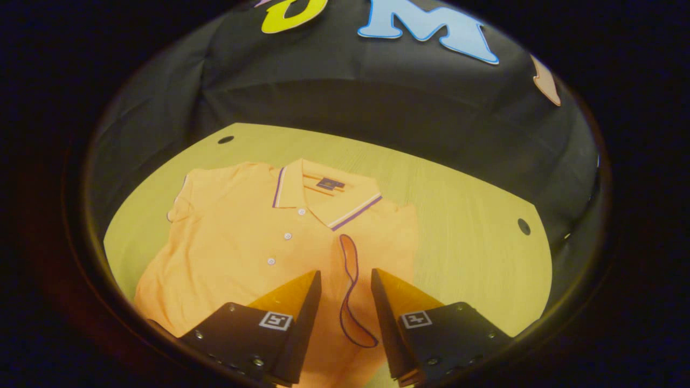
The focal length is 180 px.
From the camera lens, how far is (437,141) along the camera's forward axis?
1.167 feet

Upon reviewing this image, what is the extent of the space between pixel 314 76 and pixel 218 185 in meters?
0.39

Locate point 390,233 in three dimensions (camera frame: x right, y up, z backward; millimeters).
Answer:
(57, -50, -208)

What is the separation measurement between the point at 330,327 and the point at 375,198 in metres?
0.22

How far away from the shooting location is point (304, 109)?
0.42 metres

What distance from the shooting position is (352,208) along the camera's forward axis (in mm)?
249

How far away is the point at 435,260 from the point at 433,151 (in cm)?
31.0

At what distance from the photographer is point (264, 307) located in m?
0.08

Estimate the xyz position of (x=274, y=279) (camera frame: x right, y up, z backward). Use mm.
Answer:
(-77, -101, -156)

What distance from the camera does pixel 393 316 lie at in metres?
0.07

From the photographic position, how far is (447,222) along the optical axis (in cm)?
23.8

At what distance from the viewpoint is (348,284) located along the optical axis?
15.9cm

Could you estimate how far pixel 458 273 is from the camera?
171mm

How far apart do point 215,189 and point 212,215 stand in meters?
0.07

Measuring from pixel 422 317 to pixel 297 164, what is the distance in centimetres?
30.1

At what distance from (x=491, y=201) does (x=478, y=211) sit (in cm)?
7.9

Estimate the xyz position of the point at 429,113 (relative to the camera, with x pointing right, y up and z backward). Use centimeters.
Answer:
(19.5, 22.4, -31.9)

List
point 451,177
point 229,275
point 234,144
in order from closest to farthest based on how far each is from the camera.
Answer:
point 229,275
point 451,177
point 234,144

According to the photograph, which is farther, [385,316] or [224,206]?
[224,206]

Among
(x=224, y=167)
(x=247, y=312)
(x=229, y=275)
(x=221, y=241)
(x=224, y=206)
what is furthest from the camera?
(x=224, y=167)

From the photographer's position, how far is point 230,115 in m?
0.53

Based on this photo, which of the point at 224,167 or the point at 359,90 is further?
the point at 359,90
